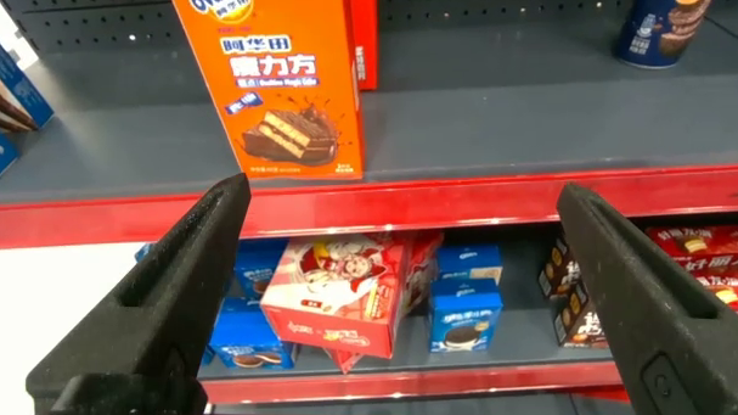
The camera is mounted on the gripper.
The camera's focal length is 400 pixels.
Question: How far back from the orange cake box near [275, 74] is the point at [99, 216] along the optical axis?
Answer: 2.9 inches

Question: Say the depth of the point at [347, 195].
Answer: 12.6 inches

Question: Please compare the point at [71, 107] and the point at [107, 158] and say which is nearer to the camera.
Answer: The point at [107, 158]

Question: Report the depth value at the point at [72, 383].
Answer: 2.5 inches

Question: I'd like the distance from the camera to the point at [730, 146].
Answer: 13.4 inches

Question: What's the camera depth reading for the point at [715, 259]?
Answer: 25.1 inches

